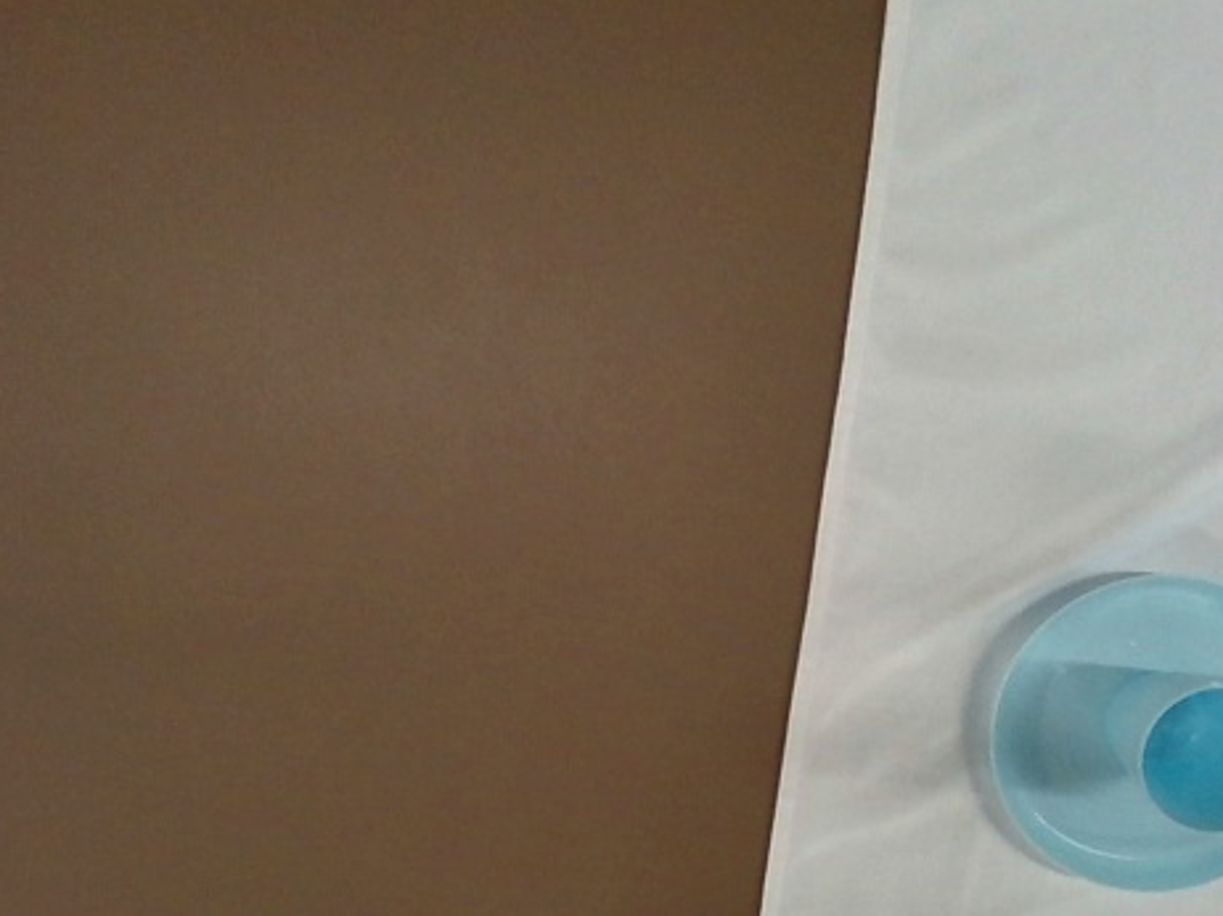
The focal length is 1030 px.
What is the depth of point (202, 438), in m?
0.62
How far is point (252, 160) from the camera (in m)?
0.59
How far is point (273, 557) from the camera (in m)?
0.63
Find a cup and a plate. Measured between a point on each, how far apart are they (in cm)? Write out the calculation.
Cup: at (1219, 763), depth ≈ 53.4 cm
Plate: at (1068, 763), depth ≈ 59.4 cm
Difference across the image ≈ 5.6 cm
Depth difference = 59.4 - 53.4 = 6.0 cm
Straight-line distance = sqrt(difference across the image^2 + depth difference^2) = sqrt(5.6^2 + 6.0^2) = 8.2 cm
